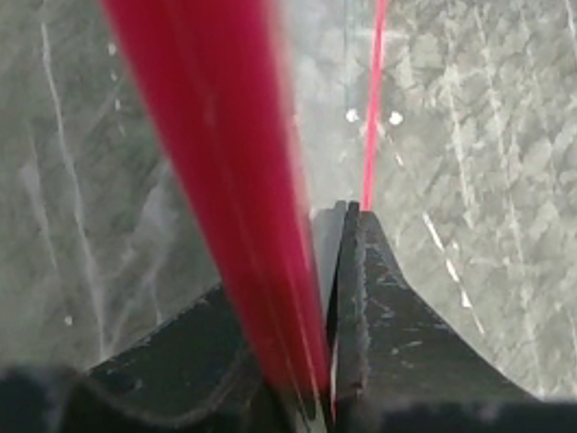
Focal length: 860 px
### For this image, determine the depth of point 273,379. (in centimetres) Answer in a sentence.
Measured from the camera, point 273,379 is 8.1cm away.

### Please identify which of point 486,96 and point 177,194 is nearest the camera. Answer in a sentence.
Looking at point 486,96 and point 177,194, what sits nearer the lens is point 177,194.

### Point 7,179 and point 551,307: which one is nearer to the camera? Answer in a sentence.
Of the two, point 7,179 and point 551,307, the one nearest the camera is point 7,179.

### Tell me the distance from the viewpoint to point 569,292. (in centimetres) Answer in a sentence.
The distance between the lens and point 569,292 is 40.6cm.

